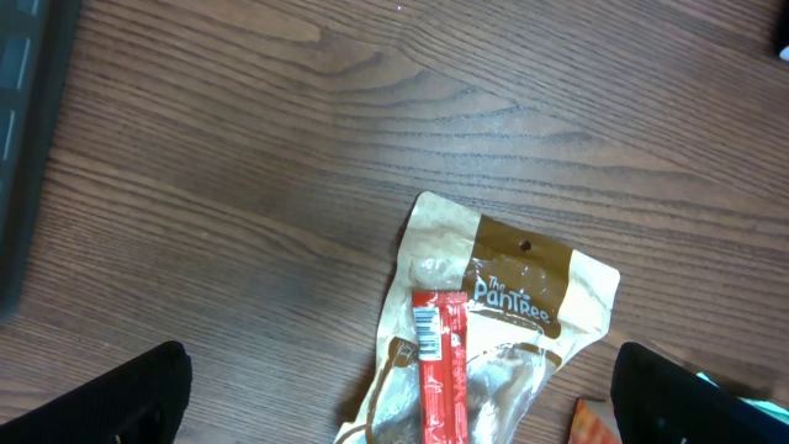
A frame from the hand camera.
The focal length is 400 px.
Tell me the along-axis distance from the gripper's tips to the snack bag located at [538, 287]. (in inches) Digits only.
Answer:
5.6
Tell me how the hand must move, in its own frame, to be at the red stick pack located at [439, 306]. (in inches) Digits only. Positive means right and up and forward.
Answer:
+1.1, -3.2, +5.0
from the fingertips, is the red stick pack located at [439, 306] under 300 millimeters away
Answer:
yes
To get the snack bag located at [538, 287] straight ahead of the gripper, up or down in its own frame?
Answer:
down
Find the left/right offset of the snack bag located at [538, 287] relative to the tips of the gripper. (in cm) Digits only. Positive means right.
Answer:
+9.2
